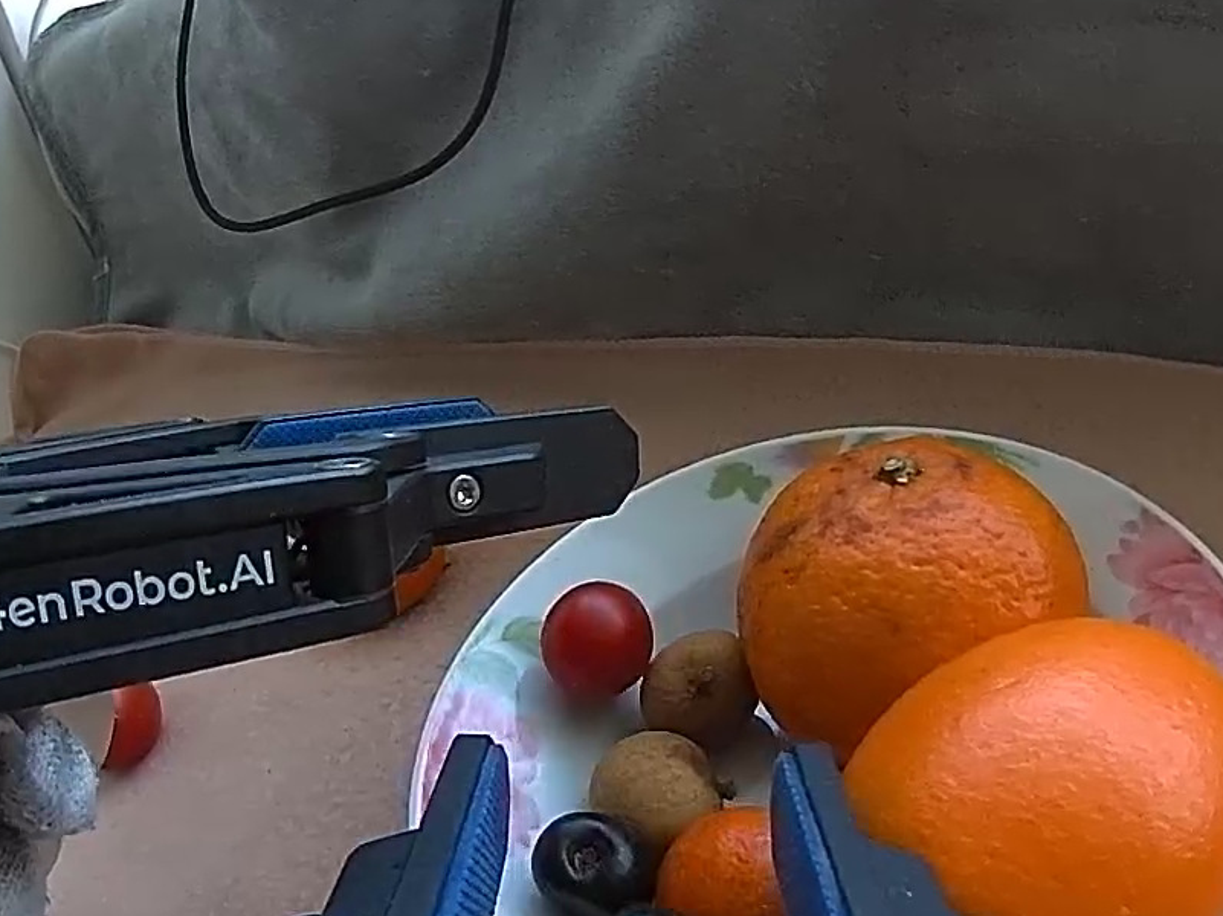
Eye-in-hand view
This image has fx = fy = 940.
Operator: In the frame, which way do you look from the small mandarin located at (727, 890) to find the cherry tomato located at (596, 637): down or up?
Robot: up
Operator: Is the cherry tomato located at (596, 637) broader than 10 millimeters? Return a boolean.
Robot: true
